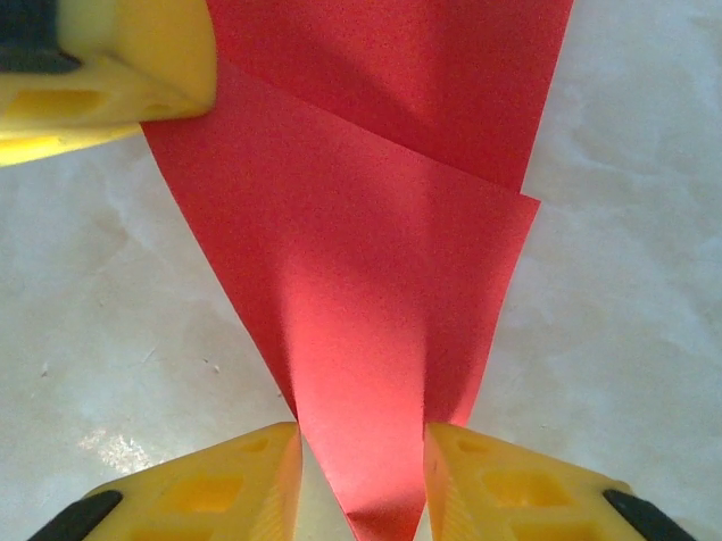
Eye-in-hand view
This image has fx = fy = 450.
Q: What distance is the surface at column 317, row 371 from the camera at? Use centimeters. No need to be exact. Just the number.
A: 10
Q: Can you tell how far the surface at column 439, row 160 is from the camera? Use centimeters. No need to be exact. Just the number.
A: 11
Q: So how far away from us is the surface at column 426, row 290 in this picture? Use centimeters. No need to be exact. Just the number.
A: 10
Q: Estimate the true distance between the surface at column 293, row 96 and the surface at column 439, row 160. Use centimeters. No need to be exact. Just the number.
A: 4
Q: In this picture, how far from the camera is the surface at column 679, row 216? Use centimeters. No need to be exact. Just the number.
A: 11
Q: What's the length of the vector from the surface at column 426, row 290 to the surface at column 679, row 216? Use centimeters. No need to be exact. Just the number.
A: 6
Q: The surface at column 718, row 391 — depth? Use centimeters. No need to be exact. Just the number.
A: 10
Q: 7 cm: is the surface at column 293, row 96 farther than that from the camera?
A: Yes
